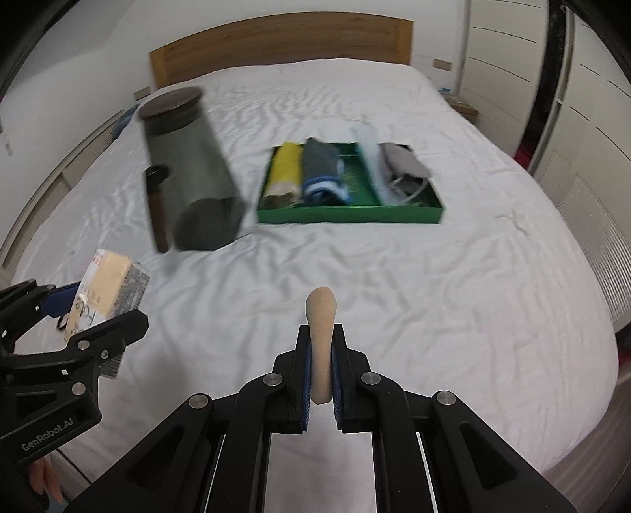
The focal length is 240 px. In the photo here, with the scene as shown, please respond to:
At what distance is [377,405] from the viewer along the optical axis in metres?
0.065

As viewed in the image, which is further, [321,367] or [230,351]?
[230,351]

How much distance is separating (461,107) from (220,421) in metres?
1.845

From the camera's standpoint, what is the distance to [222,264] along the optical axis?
0.310 m

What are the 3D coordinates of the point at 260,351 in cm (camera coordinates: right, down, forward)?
(-5.5, 8.3, 24.4)

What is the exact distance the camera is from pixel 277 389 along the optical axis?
7.2 cm

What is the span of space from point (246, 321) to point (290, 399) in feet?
0.672

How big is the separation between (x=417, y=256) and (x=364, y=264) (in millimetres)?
78

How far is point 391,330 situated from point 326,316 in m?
0.168

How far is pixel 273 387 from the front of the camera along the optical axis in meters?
0.073

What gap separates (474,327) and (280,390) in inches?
10.88

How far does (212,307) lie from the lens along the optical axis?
0.899 feet

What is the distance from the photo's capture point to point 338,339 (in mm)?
103

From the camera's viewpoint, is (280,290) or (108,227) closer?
(280,290)

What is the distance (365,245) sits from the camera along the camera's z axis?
1.043 feet

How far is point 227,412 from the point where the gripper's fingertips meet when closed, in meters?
0.071

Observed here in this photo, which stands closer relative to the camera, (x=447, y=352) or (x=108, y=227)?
(x=447, y=352)

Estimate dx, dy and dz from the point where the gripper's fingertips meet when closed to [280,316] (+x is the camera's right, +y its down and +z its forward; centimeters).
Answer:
(-3.8, 1.1, 13.7)

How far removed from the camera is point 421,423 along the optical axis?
6.0cm

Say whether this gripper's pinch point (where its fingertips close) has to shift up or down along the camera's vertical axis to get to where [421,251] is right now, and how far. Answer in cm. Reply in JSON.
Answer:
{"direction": "up", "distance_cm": 6.7}

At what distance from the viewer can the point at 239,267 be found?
30.5 centimetres

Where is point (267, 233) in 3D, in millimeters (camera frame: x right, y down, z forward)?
(-64, -56, 333)

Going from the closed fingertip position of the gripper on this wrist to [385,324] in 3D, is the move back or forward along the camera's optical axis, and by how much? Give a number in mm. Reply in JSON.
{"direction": "forward", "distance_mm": 130}

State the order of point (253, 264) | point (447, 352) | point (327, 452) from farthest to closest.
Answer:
point (253, 264), point (447, 352), point (327, 452)

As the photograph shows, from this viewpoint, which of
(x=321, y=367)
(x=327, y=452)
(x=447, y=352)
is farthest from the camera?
(x=447, y=352)

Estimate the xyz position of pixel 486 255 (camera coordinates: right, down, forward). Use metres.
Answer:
(0.271, -0.027, 0.308)

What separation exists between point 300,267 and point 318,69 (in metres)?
1.220
